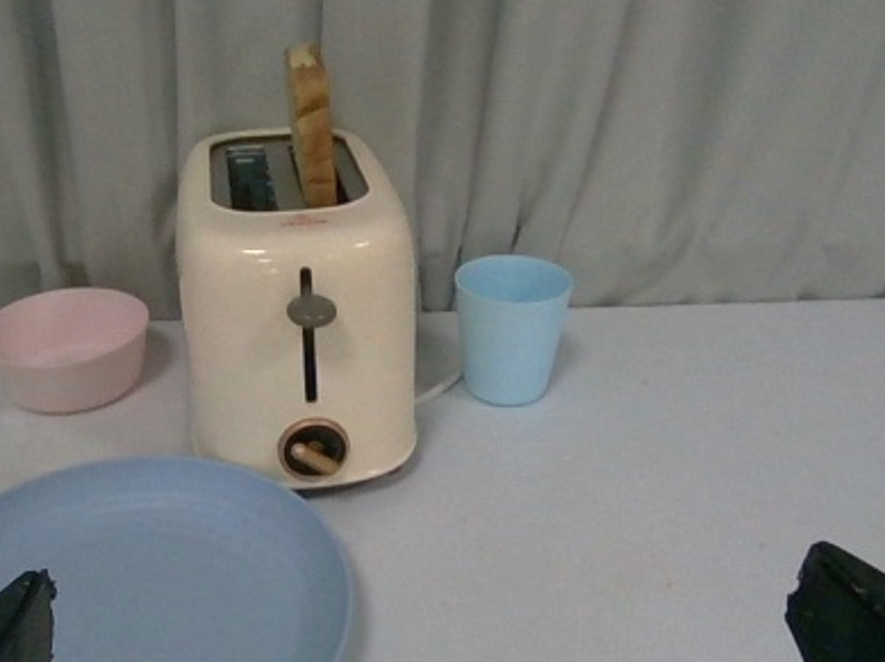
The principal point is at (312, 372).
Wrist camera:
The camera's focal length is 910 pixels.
In inches, how far is the toaster from the fingertips along x, y and z, given camera axes x right, y down, z forward? Positive values mean it lies in that axis's positive direction from the fingertips.
(-0.6, -2.5, 14.3)

